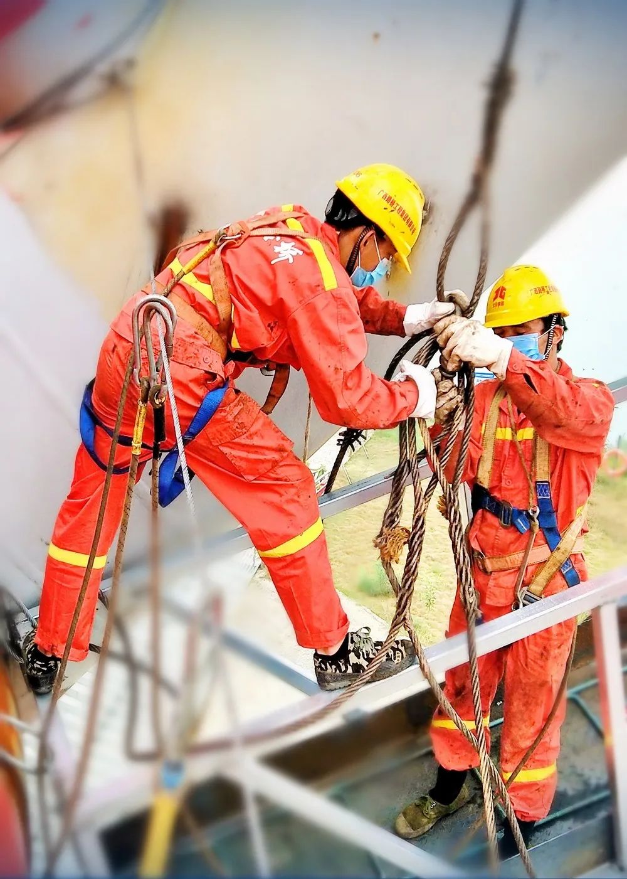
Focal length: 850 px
**Question:** Width across the safety harness @ (208, 334), please. Answer in centimeters. Leave out the unit.
**Answer:** 37

**Question:** Width across the white work glove @ (471, 346), please. Answer in centimeters. Leave out the unit.
**Answer:** 13

**Question:** Please tell me how long the work boot @ (360, 660) is. Answer in centimeters. Leave out the unit.
**Answer:** 26

**Question:** Estimate, in the real 3D scene, the distance from the white work glove @ (471, 346) to the yellow hard hat @ (387, 203). Answer in centimeters. Leave out the unit.
**Answer:** 41

